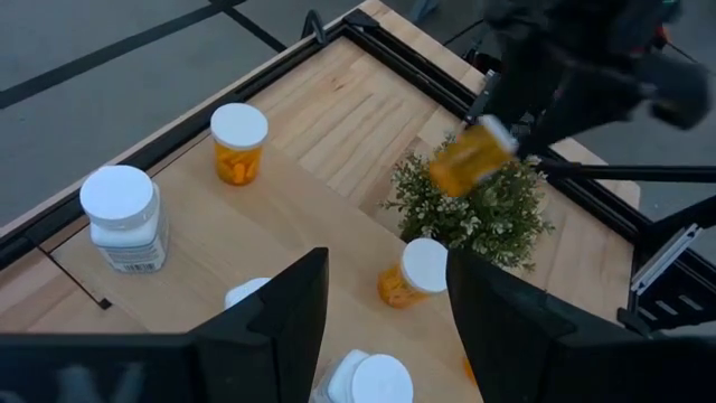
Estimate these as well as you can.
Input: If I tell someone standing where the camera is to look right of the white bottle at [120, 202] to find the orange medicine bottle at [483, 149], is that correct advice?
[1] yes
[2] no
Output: [1]
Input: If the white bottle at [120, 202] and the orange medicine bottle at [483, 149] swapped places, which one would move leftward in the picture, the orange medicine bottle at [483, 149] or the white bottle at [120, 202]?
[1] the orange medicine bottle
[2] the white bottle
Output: [1]
